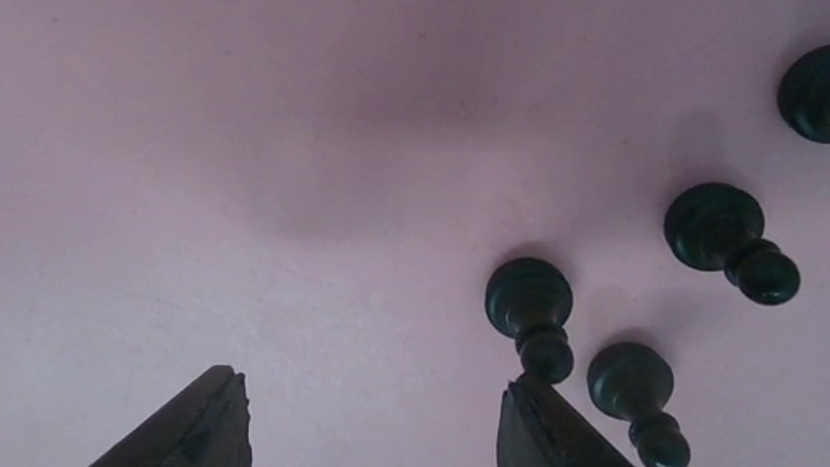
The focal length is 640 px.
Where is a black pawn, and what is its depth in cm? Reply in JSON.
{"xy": [714, 223], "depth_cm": 10.3}
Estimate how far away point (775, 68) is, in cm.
10.1
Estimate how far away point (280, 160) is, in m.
0.111
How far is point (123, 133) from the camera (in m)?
0.111
